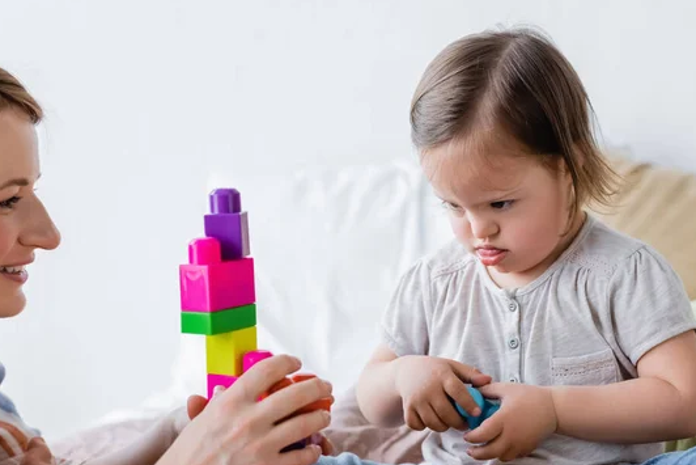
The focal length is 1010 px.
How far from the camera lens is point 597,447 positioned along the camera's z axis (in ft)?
3.70

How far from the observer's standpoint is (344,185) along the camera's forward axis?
6.70ft

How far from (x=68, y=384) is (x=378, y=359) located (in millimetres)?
1419

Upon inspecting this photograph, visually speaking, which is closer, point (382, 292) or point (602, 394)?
point (602, 394)

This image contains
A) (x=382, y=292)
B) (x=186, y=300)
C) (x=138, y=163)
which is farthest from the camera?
(x=138, y=163)

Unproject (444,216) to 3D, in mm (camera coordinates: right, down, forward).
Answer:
(183, -30, 1916)

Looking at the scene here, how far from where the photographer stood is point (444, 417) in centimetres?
108

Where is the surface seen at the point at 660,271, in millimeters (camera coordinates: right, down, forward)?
(349, 44, 1123)

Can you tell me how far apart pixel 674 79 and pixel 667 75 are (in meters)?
0.01

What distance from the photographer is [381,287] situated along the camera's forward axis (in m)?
1.90

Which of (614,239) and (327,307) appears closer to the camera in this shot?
(614,239)

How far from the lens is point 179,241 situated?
237 cm

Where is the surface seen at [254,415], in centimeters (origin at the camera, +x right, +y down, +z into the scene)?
(-9, 18, 101)

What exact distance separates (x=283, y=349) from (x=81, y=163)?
803mm

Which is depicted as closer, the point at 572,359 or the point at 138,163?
the point at 572,359

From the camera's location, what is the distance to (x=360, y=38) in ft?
7.02

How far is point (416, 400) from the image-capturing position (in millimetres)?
1092

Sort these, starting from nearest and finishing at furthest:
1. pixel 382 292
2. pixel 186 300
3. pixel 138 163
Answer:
pixel 186 300 → pixel 382 292 → pixel 138 163

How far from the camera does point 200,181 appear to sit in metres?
2.34

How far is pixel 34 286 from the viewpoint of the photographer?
2.41 m

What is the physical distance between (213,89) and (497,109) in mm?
1311

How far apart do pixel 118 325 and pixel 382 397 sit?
1360mm

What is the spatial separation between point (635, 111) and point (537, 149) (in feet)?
2.94
